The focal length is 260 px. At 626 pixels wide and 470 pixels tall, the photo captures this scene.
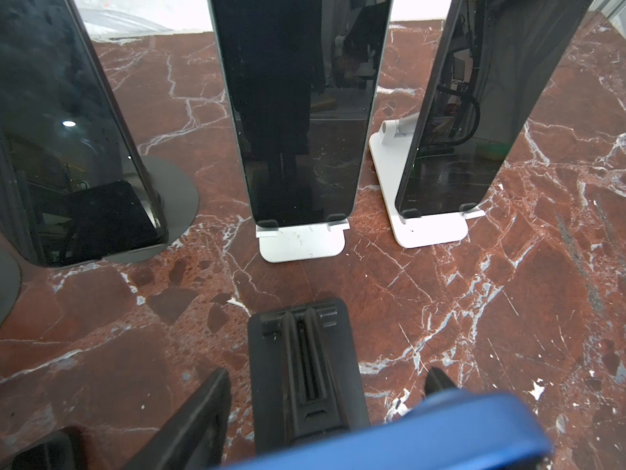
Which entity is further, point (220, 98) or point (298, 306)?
point (220, 98)

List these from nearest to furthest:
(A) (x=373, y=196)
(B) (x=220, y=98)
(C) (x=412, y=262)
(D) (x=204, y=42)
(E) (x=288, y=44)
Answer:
(E) (x=288, y=44) < (C) (x=412, y=262) < (A) (x=373, y=196) < (B) (x=220, y=98) < (D) (x=204, y=42)

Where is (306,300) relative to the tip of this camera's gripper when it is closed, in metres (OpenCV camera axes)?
(-0.011, -0.004, 0.101)

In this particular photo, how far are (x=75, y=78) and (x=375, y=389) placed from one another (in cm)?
22.8

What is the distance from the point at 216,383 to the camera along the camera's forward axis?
8.7 centimetres

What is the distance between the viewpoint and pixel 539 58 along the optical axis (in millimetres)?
131

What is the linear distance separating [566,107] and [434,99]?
0.30 m

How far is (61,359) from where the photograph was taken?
0.17m

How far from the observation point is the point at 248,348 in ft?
0.58

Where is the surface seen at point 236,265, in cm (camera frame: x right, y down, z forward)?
(-5.8, 2.2, 20.3)

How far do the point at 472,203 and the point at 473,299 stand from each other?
0.239ft

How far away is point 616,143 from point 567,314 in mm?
230

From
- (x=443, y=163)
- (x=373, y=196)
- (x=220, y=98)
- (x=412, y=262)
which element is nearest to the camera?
(x=443, y=163)

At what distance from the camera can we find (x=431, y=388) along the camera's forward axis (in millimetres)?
87

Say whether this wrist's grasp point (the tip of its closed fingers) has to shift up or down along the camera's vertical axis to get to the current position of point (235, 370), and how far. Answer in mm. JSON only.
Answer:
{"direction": "down", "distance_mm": 34}

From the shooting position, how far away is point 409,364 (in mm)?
186

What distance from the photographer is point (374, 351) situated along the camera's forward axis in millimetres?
187

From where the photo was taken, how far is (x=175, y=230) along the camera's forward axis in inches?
8.24

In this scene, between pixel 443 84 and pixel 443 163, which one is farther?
pixel 443 163

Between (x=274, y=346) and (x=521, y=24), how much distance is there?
21.4 centimetres

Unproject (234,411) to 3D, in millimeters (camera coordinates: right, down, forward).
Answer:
(-49, 104, 169)

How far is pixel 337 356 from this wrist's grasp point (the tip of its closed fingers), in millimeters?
86

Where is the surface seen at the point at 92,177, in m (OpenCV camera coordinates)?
(-0.114, -0.028, 0.144)

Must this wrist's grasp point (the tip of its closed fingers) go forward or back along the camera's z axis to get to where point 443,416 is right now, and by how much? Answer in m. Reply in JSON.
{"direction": "back", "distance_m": 0.057}

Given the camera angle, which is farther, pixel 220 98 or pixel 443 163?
pixel 220 98

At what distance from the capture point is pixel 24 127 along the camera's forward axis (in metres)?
0.13

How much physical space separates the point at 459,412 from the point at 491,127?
0.17m
